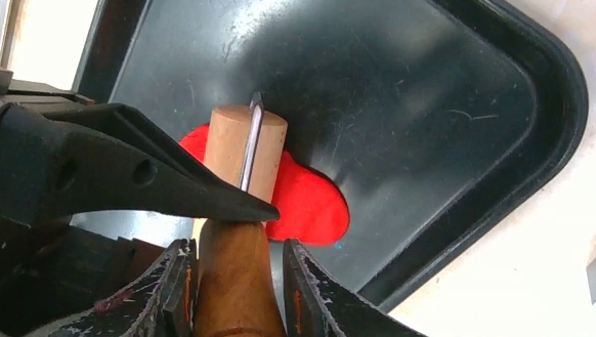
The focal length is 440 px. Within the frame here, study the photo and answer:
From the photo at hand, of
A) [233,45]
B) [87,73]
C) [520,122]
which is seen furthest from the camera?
[87,73]

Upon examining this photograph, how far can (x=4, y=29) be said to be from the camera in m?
0.33

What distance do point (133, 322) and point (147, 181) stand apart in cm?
5.8

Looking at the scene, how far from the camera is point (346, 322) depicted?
0.265 feet

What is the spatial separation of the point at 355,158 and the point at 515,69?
82 millimetres

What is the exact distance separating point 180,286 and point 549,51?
15.1 centimetres

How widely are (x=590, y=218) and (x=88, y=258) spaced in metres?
0.20

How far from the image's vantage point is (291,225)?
258 millimetres

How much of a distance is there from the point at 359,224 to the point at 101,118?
0.15 metres

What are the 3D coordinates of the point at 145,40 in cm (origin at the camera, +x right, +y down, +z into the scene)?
(-9.8, -8.3, 28.0)

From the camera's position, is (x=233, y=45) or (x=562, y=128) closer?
(x=562, y=128)

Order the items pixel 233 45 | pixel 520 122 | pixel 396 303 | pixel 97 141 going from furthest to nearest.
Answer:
pixel 233 45, pixel 396 303, pixel 520 122, pixel 97 141

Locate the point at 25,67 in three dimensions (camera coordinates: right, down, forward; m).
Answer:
(-0.225, -0.084, 0.346)

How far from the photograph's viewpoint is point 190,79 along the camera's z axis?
27.2 centimetres

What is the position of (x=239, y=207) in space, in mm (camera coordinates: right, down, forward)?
(-22, 15, 164)

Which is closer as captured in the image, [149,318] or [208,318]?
[149,318]

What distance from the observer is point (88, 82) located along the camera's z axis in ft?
0.94

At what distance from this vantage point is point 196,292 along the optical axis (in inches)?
5.23

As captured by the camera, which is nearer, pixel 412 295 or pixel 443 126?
pixel 443 126

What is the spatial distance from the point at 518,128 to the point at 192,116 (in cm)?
18.1

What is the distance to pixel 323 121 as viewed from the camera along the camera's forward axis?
240 millimetres

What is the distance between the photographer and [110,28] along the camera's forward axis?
0.27 m

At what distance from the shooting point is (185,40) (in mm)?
266
